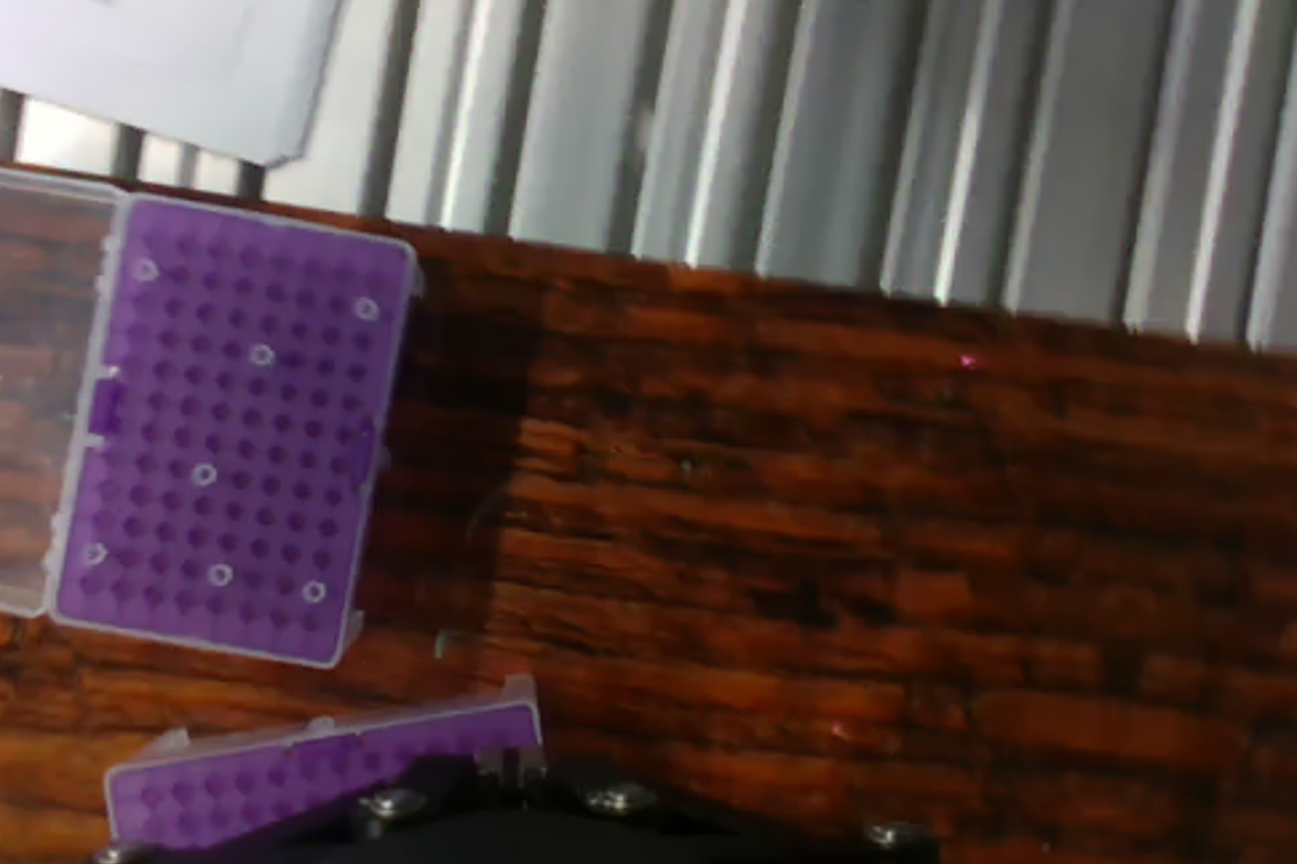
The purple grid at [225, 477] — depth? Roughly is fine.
about 13 inches
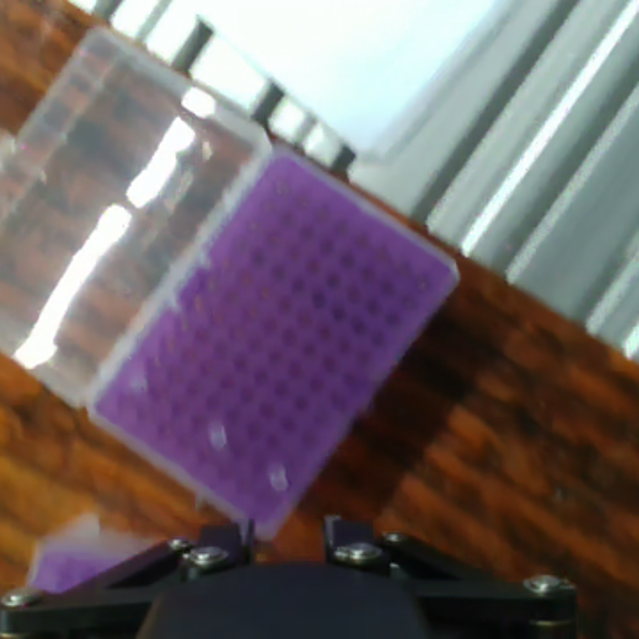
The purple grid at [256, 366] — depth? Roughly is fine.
about 11 inches
